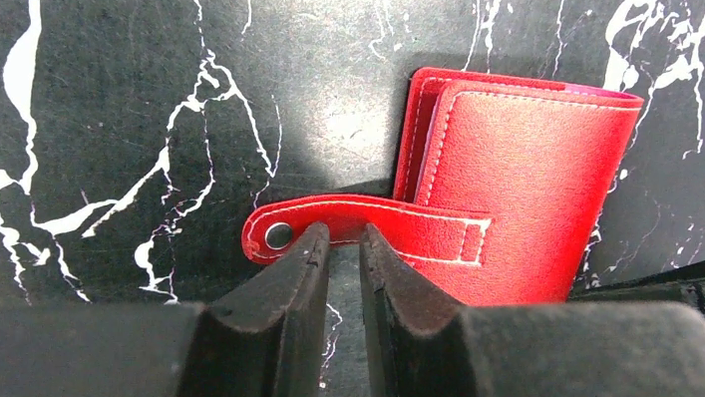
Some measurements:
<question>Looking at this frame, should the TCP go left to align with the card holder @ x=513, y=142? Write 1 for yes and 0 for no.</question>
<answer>0</answer>
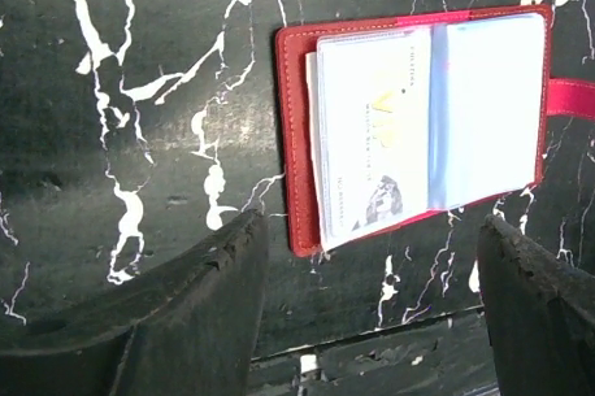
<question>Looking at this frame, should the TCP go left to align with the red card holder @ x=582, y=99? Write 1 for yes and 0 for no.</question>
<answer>0</answer>
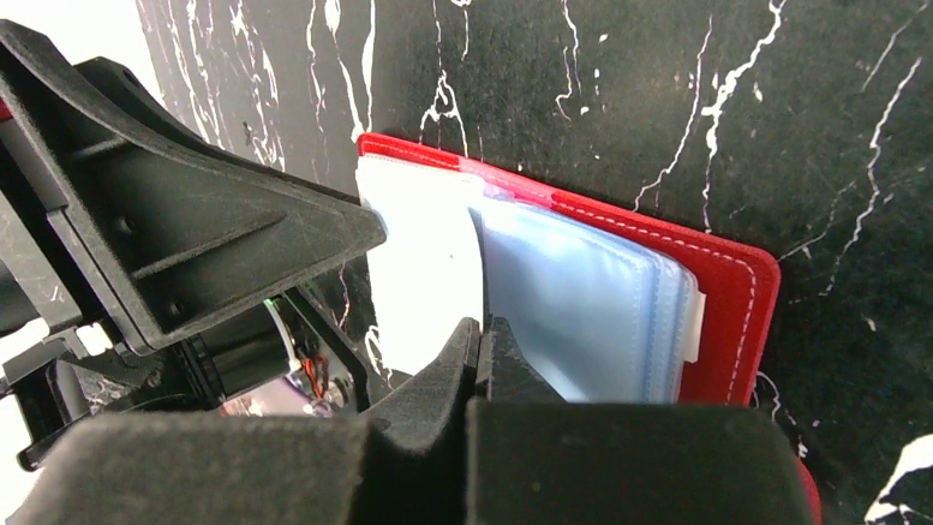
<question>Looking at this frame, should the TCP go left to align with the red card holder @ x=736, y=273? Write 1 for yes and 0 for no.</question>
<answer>0</answer>
